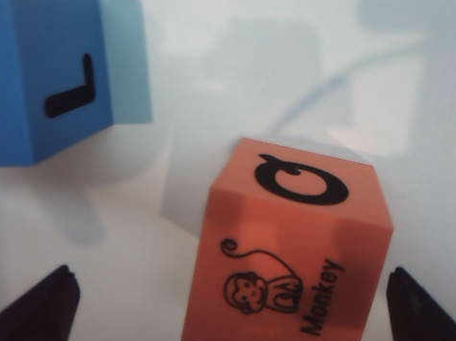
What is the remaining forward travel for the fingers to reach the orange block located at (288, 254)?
2.0 centimetres
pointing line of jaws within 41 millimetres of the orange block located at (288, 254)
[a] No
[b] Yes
b
